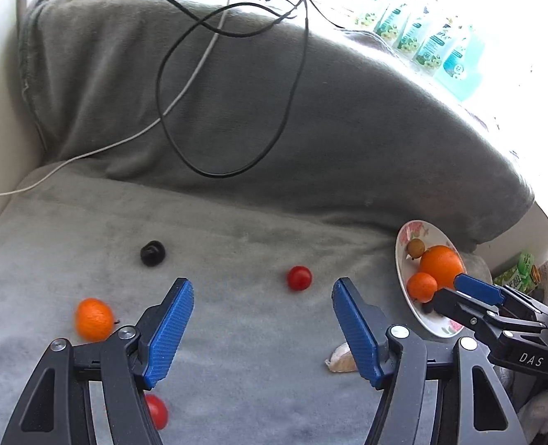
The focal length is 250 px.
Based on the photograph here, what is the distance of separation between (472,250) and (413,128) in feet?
1.32

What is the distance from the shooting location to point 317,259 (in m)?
0.28

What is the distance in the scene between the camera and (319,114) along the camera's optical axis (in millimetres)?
221

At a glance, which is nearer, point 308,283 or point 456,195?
point 308,283

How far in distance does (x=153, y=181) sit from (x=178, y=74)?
14.0cm

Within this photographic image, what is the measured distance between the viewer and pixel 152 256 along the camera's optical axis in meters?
0.21

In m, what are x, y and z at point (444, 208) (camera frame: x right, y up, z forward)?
(0.263, 0.019, 0.327)

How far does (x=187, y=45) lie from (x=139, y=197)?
0.531 feet

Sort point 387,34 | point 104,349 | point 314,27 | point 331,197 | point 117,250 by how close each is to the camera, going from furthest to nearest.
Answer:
1. point 387,34
2. point 331,197
3. point 117,250
4. point 314,27
5. point 104,349

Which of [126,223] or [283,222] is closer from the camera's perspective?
[126,223]

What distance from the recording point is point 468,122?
22.6cm

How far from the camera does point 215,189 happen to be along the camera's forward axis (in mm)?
297

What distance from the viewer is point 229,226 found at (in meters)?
0.27

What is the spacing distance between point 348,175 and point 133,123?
0.25 m

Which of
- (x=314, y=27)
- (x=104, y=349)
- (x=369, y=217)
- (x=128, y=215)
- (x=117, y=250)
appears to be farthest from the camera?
(x=369, y=217)

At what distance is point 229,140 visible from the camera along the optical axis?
249mm

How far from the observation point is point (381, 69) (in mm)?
182

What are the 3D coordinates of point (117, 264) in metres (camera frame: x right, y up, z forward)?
(-0.144, -0.040, 0.202)

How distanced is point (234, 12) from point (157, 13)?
0.205ft

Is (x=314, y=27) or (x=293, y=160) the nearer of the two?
(x=314, y=27)

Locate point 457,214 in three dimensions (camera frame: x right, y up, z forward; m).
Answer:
(0.301, 0.011, 0.336)

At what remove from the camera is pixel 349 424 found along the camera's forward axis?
18.6cm

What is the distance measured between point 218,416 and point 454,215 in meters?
0.42
